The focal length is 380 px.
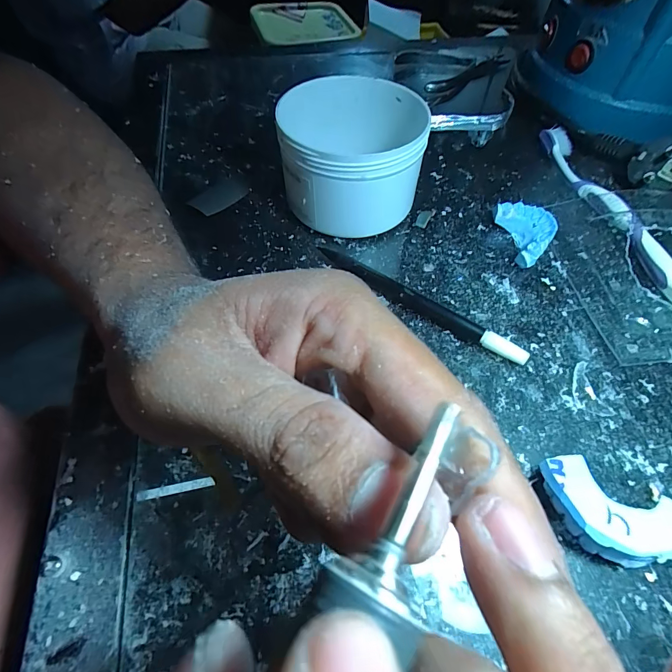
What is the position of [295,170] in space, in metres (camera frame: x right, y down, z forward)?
(-0.024, -0.097, 0.221)

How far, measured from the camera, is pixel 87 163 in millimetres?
189

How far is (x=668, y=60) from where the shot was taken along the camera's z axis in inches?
10.33

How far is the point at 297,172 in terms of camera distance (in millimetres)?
220

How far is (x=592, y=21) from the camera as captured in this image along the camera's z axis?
0.911 ft

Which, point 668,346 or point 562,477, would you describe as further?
point 668,346

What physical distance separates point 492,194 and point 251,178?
18.2 centimetres

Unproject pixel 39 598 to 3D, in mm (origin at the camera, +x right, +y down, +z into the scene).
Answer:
(-113, 100, 148)

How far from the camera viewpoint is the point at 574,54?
0.962ft

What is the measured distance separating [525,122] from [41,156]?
372 mm

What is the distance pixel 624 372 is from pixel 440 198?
164mm

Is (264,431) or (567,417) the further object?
(567,417)

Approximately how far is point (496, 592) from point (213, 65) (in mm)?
478

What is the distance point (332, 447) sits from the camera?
0.239 ft

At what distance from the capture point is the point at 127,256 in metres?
0.15

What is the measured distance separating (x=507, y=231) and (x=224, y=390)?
0.787 feet

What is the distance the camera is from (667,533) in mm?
143

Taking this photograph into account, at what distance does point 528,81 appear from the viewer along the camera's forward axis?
0.34 metres

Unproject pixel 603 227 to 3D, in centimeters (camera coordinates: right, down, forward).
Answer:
(17.9, -7.2, 24.5)

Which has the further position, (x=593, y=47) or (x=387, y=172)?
(x=593, y=47)

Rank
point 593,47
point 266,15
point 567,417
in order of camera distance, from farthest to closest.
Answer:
point 266,15, point 593,47, point 567,417

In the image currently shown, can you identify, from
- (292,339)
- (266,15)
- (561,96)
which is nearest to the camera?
(292,339)

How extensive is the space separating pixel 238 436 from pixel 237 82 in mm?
396
